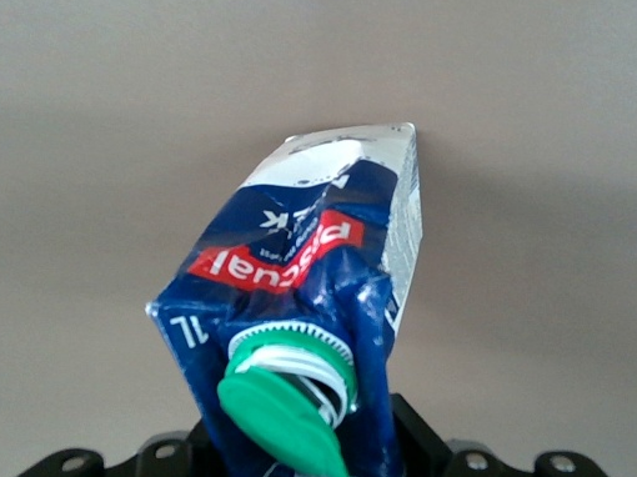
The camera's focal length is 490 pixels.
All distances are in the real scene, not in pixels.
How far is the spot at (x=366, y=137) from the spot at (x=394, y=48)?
0.068m
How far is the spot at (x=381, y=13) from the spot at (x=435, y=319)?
0.200m
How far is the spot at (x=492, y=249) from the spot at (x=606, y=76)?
0.123m
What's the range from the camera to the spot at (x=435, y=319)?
0.333m
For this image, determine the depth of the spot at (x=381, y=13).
0.271m
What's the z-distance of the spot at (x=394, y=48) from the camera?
0.277m
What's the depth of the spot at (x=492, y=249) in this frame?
0.312m
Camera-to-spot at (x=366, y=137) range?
0.249m
